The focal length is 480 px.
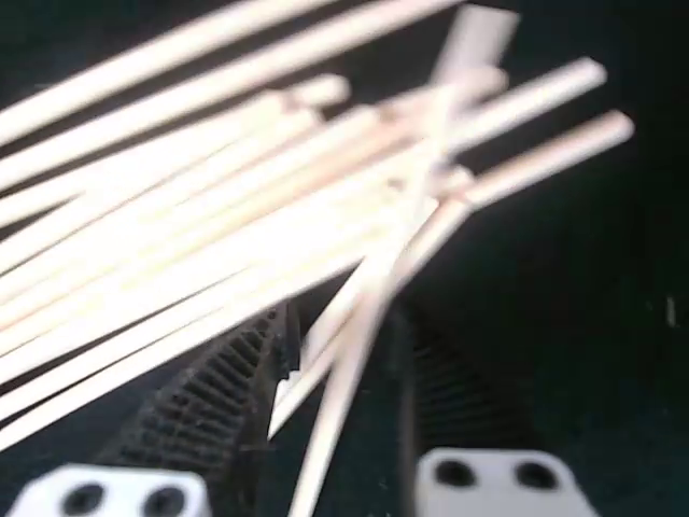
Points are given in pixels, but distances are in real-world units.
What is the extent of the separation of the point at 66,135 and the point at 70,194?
0.043 feet

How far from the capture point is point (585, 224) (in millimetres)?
116

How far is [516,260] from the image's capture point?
0.119 meters

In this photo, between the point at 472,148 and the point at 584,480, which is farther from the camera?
the point at 584,480

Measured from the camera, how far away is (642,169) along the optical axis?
0.368ft

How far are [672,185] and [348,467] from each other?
111mm

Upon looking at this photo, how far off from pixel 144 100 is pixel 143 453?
0.232 feet

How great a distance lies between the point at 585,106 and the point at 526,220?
0.028 m

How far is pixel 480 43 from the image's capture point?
0.102m

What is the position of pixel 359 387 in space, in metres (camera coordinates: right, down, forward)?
(0.001, 0.034, 0.130)

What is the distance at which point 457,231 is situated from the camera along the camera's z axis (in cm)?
11.6

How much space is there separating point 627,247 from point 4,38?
0.480 feet

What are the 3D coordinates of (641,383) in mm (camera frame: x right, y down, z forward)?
(77, 34, 132)

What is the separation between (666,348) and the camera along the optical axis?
0.129 m

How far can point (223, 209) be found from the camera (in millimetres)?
112

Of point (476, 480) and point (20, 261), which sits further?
point (20, 261)

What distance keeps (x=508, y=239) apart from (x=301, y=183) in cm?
5.1

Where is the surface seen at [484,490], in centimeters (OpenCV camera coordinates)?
(2.0, 3.6, 7.5)

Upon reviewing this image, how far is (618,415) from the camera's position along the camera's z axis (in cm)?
13.6

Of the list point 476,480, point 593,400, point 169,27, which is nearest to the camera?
point 476,480

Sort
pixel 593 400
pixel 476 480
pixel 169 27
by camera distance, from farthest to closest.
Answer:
1. pixel 593 400
2. pixel 169 27
3. pixel 476 480

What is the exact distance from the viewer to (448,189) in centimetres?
11.1

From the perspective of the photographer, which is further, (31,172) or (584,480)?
(584,480)
